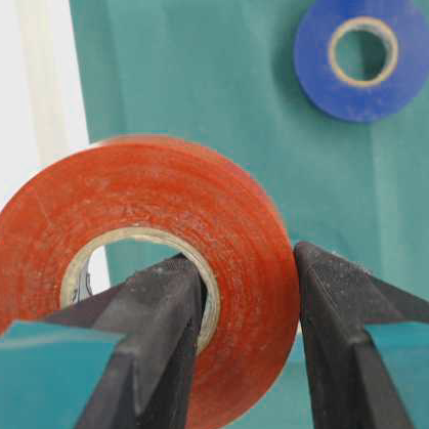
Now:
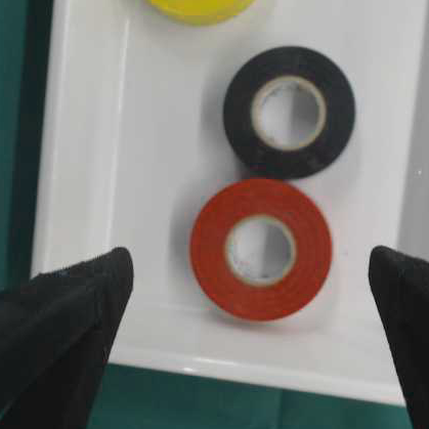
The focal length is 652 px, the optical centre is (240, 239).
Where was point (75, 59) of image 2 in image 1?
out of view
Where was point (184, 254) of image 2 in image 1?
out of view
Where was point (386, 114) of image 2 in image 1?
[16, 149]
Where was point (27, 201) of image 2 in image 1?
out of view
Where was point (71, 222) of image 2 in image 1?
out of view
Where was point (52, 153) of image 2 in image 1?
out of view
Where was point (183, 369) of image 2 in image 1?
out of view
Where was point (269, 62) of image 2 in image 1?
out of view
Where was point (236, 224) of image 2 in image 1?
out of view
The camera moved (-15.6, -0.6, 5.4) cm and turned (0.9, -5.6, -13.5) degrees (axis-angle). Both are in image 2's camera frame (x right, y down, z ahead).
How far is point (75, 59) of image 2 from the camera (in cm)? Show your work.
In image 1: out of view, so can't triangulate
Depth by eye ≈ 32.8 cm
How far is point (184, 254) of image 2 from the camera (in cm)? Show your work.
In image 1: out of view, so can't triangulate
Depth by eye ≈ 36.2 cm
